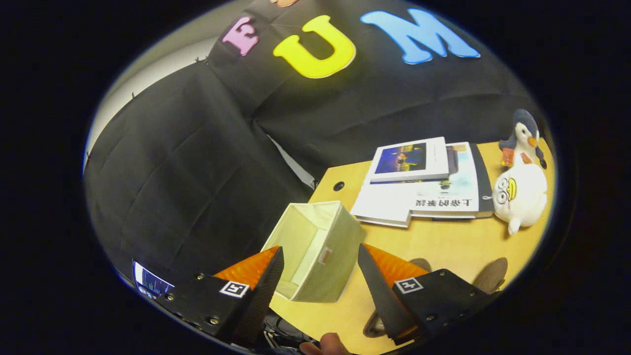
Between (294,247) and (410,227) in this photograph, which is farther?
(294,247)

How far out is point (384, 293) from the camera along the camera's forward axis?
0.069 meters

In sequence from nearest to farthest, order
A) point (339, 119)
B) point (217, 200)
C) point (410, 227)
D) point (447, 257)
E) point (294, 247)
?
point (447, 257) → point (410, 227) → point (294, 247) → point (339, 119) → point (217, 200)

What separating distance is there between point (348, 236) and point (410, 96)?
56.7 centimetres

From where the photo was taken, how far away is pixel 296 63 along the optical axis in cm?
48.7

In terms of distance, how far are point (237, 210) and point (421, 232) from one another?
0.904 m

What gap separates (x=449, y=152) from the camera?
0.354 meters

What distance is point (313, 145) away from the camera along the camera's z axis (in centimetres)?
87.8

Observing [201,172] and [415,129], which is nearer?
[415,129]

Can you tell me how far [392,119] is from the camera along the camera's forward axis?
0.550 metres

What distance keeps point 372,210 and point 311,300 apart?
0.291 m

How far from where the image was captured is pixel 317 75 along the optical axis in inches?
20.31

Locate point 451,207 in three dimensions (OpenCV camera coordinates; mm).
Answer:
(276, 57, 260)

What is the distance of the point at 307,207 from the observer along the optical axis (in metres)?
0.451

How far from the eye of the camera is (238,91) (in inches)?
29.69

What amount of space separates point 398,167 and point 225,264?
41.07 inches

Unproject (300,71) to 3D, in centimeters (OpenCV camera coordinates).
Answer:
(-8.6, -54.4, 52.2)

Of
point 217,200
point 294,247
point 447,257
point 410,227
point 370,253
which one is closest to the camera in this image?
point 370,253

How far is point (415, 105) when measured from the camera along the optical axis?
452 mm

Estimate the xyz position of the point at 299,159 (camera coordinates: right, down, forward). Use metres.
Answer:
(-0.142, -0.183, 1.033)

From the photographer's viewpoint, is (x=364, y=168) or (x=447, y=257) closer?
(x=447, y=257)

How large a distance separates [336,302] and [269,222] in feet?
2.482

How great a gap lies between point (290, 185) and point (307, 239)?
0.615 m
